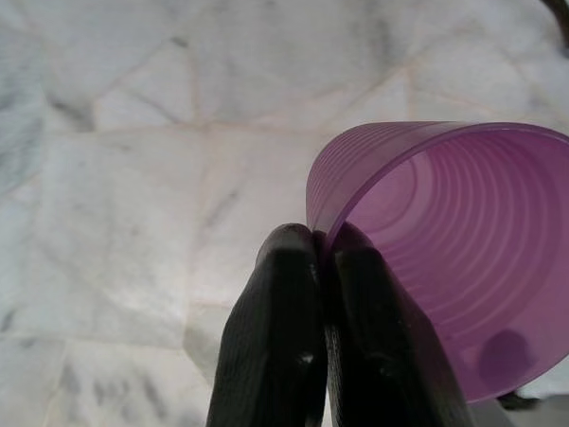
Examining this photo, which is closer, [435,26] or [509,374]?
[509,374]

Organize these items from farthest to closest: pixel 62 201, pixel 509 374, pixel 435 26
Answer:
pixel 62 201
pixel 435 26
pixel 509 374

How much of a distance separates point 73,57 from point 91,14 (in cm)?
9.7

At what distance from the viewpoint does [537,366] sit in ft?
0.360

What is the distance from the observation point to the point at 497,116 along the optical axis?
0.664 m

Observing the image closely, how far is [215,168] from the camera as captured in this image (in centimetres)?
71.4

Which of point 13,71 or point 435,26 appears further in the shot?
point 13,71

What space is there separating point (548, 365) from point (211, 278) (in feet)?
2.104

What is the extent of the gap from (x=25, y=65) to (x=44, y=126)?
13.8cm

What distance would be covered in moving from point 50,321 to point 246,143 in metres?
0.529

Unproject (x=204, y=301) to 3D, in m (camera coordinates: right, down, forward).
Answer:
(-0.148, 0.162, 0.710)

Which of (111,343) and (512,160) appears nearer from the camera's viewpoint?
(512,160)

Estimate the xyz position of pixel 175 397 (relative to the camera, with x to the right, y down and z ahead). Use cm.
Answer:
(-20.0, 33.8, 70.8)

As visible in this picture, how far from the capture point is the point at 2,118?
79.8 cm

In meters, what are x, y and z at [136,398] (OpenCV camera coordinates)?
(-0.275, 0.345, 0.718)

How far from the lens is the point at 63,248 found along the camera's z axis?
77.1 centimetres

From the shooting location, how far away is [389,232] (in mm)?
176

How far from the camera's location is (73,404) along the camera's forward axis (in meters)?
0.740

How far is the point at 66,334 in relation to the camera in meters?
0.755

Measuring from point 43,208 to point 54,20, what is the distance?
396mm

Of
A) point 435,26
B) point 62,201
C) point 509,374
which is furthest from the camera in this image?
point 62,201

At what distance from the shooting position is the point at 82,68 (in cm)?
78.5

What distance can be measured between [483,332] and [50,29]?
969mm
